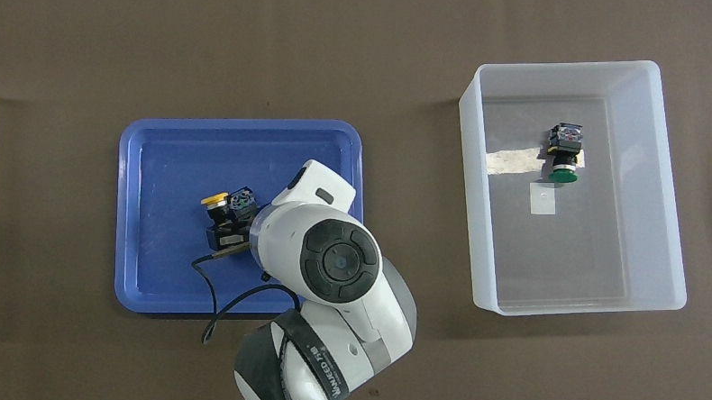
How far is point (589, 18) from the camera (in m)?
0.929
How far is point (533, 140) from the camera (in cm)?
89.4
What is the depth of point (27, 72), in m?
0.898
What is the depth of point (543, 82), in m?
0.898
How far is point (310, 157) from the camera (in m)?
0.891
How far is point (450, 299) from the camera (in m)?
0.865
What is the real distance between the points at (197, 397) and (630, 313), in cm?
61.3
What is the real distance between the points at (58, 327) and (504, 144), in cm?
68.5
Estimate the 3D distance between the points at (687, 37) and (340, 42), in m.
0.522
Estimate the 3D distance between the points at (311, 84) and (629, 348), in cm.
58.2
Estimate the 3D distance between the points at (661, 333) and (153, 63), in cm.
81.6
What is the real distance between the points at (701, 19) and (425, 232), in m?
0.536
